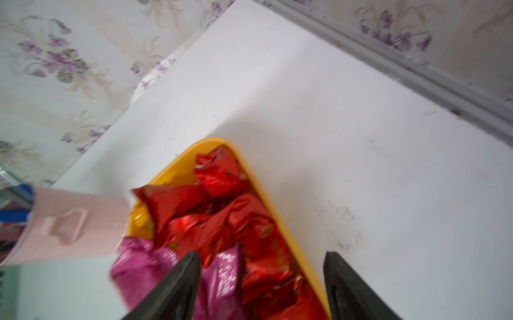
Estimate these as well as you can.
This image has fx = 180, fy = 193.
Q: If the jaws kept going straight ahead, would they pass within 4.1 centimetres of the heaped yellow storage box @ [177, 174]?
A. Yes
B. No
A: B
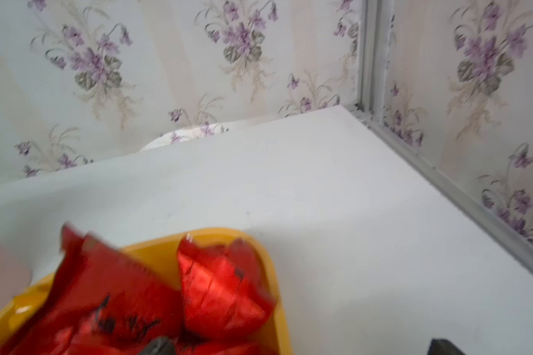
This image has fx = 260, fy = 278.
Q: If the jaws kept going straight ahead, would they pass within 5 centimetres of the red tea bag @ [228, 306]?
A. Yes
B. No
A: A
